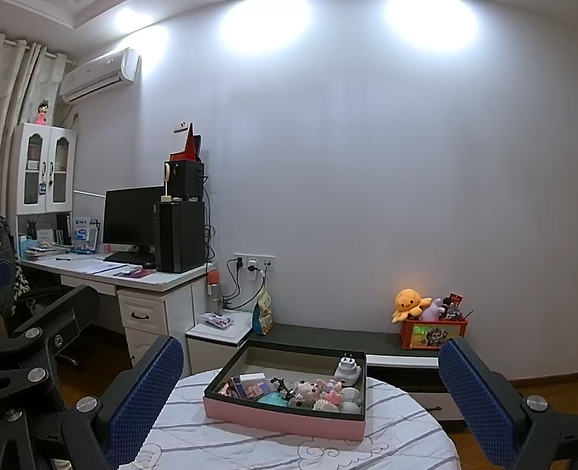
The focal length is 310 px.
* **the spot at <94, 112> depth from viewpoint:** 197.3 centimetres
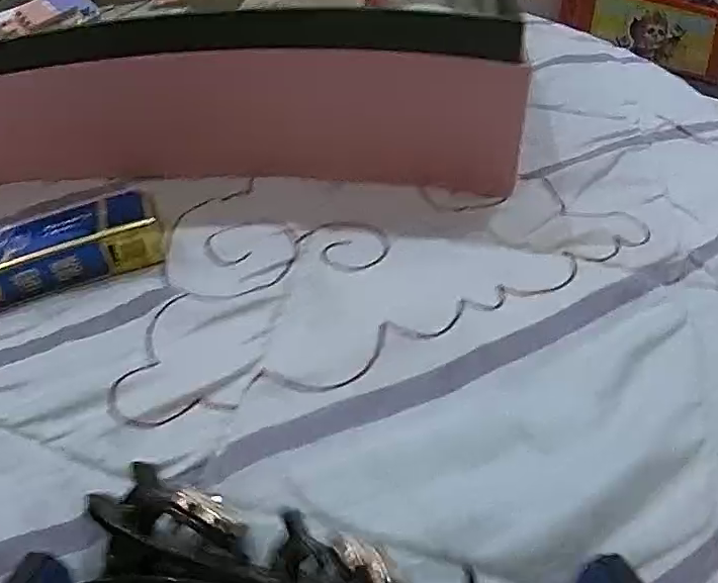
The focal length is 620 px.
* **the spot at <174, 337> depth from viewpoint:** 14.3 centimetres
